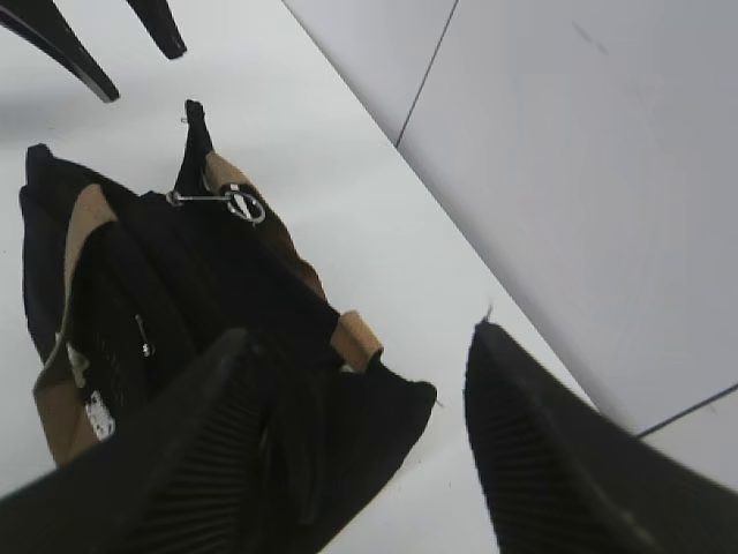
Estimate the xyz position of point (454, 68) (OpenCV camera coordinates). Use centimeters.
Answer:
(8.4, -18.9, 57.3)

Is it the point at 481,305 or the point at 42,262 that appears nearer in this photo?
the point at 42,262

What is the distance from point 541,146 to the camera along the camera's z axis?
51.9 centimetres

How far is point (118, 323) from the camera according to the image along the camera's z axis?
321mm

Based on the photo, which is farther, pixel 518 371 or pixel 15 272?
pixel 15 272

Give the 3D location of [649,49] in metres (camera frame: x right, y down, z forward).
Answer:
(0.203, -0.151, 0.417)

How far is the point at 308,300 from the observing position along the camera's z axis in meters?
0.328

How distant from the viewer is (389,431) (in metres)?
0.309

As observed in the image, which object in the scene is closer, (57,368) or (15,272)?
(57,368)

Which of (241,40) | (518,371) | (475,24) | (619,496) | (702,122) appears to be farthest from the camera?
(241,40)

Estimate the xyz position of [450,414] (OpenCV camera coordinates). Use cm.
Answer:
(6.4, 13.0, 46.5)

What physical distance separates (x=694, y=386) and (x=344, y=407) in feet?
1.072

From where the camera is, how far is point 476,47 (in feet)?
1.784

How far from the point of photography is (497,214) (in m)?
0.586

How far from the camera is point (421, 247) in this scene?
1.851ft

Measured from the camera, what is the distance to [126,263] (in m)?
0.307

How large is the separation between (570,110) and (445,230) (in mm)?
168

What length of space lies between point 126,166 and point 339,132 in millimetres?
224

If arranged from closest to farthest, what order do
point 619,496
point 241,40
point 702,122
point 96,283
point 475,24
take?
point 619,496 < point 96,283 < point 702,122 < point 475,24 < point 241,40

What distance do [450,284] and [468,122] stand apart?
16.9cm

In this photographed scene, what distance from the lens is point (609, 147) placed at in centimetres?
46.7

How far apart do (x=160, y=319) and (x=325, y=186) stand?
0.993ft

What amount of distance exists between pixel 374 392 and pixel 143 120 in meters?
0.408
